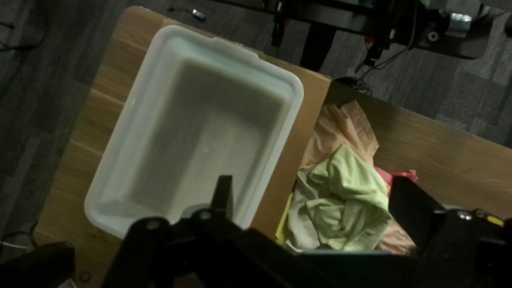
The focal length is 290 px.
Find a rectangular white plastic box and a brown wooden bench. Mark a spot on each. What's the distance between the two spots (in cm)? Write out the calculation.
Rectangular white plastic box: pixel (200, 140), depth ≈ 57.4 cm
Brown wooden bench: pixel (436, 160), depth ≈ 80.7 cm
Gap across the image ≈ 60.7 cm
Depth gap = 80.7 − 57.4 = 23.3 cm
Total distance = √(gap across the image² + depth gap²) = √(60.7² + 23.3²) = 65.0 cm
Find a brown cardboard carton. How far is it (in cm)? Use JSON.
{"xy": [297, 134], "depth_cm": 56.5}
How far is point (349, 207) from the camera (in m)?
0.731
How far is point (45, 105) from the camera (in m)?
1.648
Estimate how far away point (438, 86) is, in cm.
151.9
